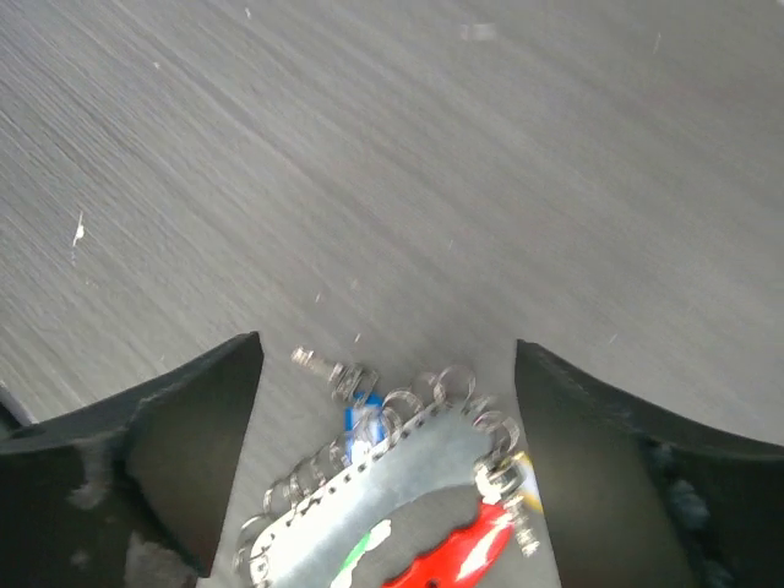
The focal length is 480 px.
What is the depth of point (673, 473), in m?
0.067
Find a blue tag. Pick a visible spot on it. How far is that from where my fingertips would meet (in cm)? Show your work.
Where the fingertips would meet: at (384, 351), depth: about 14.9 cm
Blue tag: at (360, 440), depth: about 26.7 cm
Forward = object depth - fingertip depth = 26.7 - 14.9 = 11.8 cm
Right of the fingertips: about -1.6 cm
Down from the fingertips: about 6.4 cm
Straight-line distance = sqrt(forward^2 + right^2 + down^2) = sqrt(11.8^2 + (-1.6)^2 + 6.4^2) = 13.5 cm
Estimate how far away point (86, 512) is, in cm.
6.7
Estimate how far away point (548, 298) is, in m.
0.272
